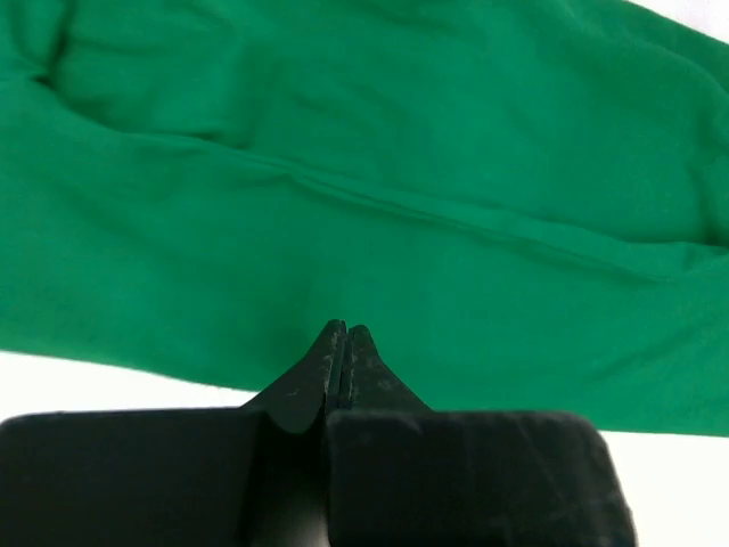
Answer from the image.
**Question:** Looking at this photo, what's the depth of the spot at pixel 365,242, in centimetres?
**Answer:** The depth is 18.9 centimetres.

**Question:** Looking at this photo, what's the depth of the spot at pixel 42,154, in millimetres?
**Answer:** Its depth is about 160 millimetres.

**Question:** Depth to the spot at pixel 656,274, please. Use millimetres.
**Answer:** It's 202 millimetres away.

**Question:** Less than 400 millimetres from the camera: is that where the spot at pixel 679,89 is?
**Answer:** Yep

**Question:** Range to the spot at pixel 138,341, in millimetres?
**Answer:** It's roughly 179 millimetres from the lens.

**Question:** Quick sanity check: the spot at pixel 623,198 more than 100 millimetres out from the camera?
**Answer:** Yep

